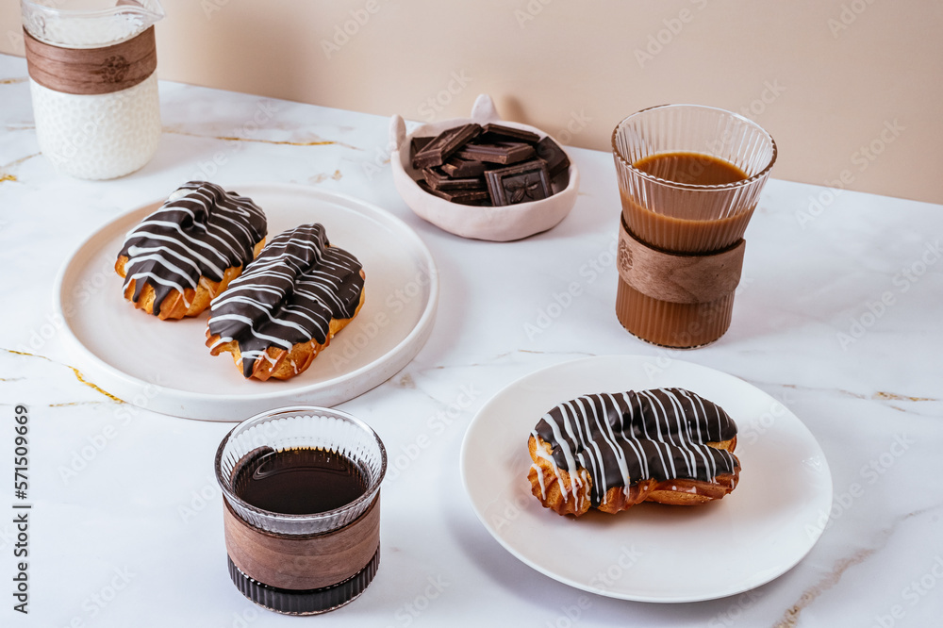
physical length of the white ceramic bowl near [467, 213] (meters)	0.117
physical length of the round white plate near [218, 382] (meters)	0.216
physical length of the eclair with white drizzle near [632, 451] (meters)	0.103
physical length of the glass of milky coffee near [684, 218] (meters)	0.140
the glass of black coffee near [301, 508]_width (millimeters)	74
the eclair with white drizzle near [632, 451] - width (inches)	2.2
